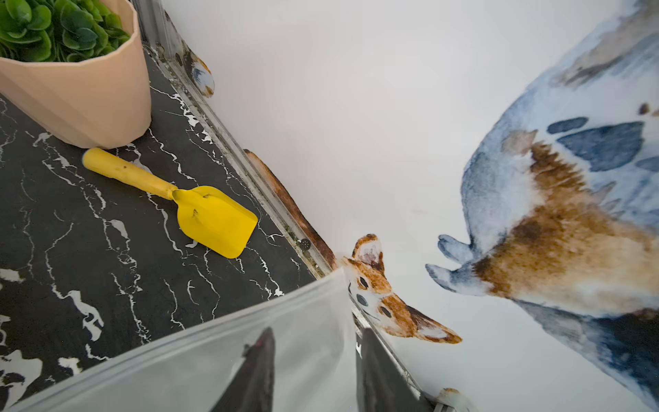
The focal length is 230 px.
<question>How far away from the viewer does the point at (451, 273) sit (millimeters)? Answer in JSON.</question>
<answer>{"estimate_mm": 217}</answer>
<question>Please tell me the depth of the point at (70, 271) as seen from the camera. Report lengths in millimeters. Answer in JSON.</question>
<answer>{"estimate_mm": 228}</answer>
<question>Give me the direct distance from the point at (114, 259) to the point at (425, 293). Report lengths in millimeters. Answer in JSON.</question>
<answer>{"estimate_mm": 335}</answer>
<question>Measure the point at (70, 271) to the point at (303, 59), straight line. Report lengths in millimeters. Answer in JSON.</question>
<answer>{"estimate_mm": 301}</answer>
<question>Can you estimate how far the point at (244, 28) is from the point at (273, 303) (millimeters)? Answer in JSON.</question>
<answer>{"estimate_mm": 297}</answer>
<question>depth check: the point at (303, 59) vs the point at (273, 303), which is farther
Answer in JSON.</question>
<answer>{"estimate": "point at (273, 303)"}</answer>
<question>Tell me the distance from the viewpoint to the point at (244, 28). Report lengths in millimeters. Answer in JSON.</question>
<answer>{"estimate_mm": 256}</answer>
<question>The point at (425, 293) — depth (millimeters)? Answer in JSON.</question>
<answer>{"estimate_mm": 251}</answer>
